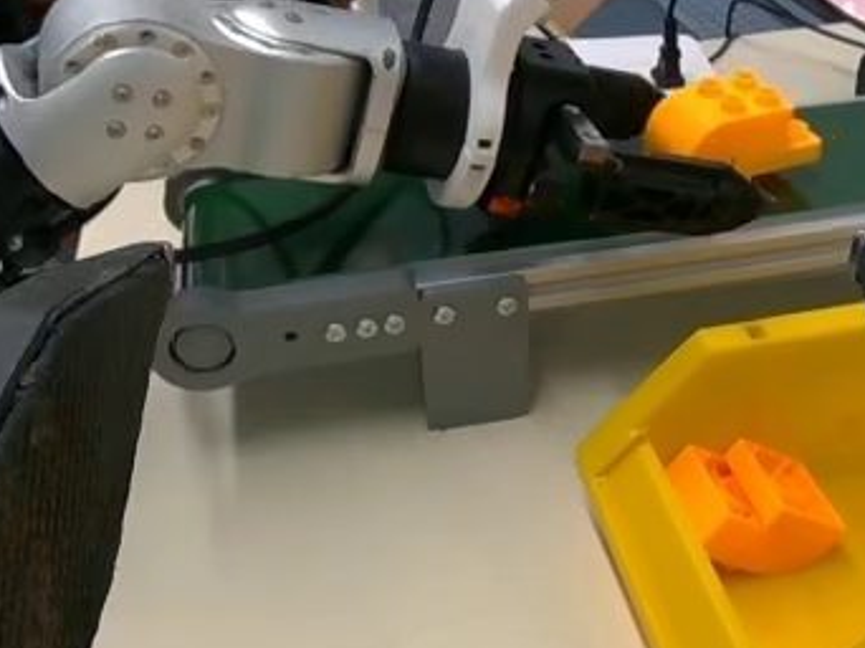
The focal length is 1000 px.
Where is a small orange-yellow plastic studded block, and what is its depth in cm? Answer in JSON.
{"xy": [727, 117], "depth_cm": 36.6}
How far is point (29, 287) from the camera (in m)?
0.083
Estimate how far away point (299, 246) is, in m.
0.372
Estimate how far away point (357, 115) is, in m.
0.336
